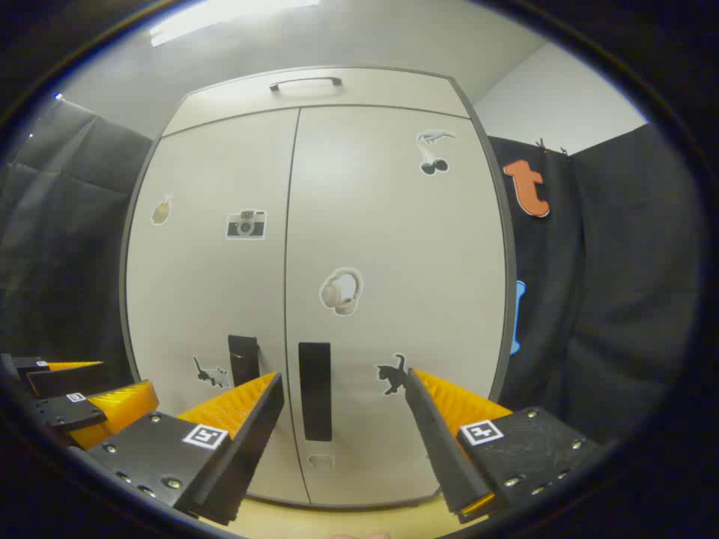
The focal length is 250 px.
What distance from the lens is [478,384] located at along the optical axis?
225mm

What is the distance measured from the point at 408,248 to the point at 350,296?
79mm

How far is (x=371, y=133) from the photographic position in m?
0.252

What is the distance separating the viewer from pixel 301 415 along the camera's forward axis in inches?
8.52

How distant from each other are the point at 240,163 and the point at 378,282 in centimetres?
23.0

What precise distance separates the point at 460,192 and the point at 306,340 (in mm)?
249

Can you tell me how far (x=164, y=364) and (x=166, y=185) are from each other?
10.91 inches

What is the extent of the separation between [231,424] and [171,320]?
220mm

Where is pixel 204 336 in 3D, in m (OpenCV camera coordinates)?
(-0.174, 0.085, 0.218)

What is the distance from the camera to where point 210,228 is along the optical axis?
22.9 centimetres

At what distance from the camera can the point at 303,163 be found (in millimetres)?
243

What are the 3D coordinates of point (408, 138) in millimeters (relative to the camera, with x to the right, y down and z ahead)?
(64, -186, 253)

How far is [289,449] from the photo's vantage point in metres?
0.211

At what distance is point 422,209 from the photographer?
0.242 m

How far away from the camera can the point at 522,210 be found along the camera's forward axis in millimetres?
696

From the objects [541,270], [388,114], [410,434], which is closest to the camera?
[410,434]

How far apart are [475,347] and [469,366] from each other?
2.5cm

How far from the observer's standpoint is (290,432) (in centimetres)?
21.4

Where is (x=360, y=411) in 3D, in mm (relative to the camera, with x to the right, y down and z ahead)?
(4, 175, 219)

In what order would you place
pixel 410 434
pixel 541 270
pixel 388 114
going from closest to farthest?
pixel 410 434 → pixel 388 114 → pixel 541 270

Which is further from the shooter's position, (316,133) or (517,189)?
(517,189)

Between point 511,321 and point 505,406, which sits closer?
point 511,321

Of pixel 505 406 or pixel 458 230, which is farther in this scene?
pixel 505 406
